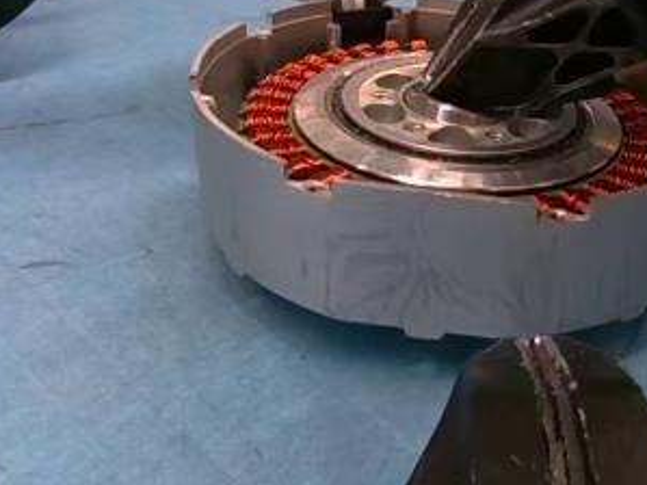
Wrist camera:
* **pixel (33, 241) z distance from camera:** 17cm.
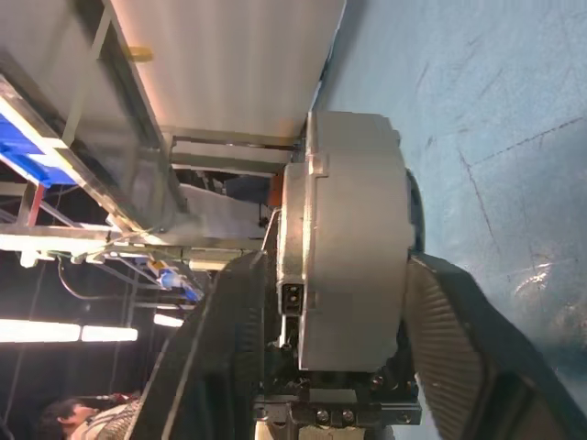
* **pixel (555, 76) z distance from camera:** 16cm.
